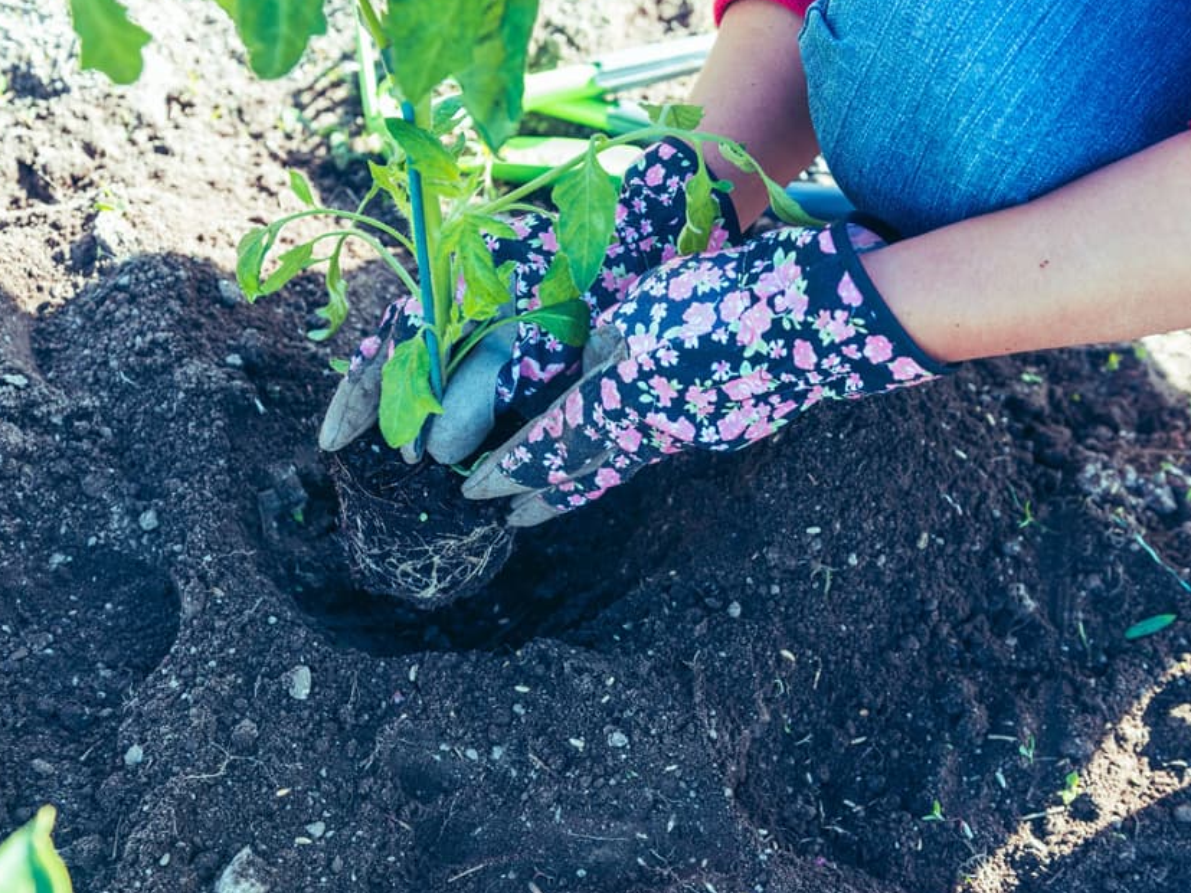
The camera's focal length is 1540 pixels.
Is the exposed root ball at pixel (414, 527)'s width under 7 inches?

Yep

